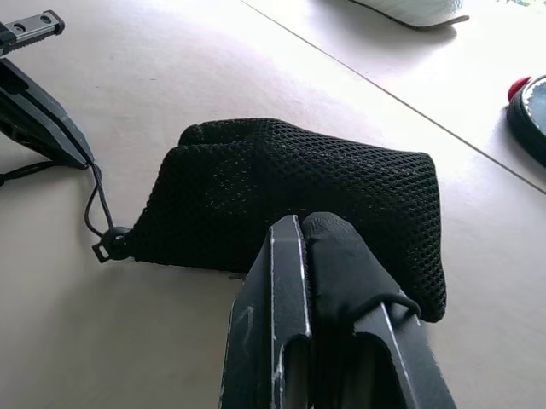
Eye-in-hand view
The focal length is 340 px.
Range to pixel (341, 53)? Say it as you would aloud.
three hundred fifty-eight millimetres
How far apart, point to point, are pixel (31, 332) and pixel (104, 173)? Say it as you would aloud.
ninety-nine millimetres
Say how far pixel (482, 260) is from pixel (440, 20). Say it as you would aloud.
three hundred thirty-two millimetres
